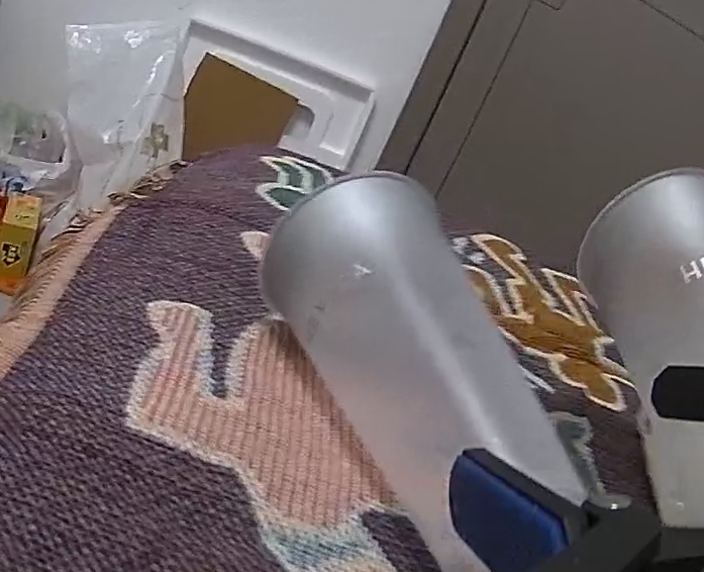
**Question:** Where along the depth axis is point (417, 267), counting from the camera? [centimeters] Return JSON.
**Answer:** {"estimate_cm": 28.4}

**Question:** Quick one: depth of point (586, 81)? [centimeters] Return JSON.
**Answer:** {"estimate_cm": 166.4}

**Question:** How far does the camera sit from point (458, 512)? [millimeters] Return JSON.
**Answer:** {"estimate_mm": 139}

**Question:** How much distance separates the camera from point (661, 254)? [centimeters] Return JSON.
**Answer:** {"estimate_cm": 28.6}

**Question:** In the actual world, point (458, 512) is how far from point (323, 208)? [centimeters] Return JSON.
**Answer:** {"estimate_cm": 17.6}

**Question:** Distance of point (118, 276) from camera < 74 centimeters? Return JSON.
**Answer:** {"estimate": true}

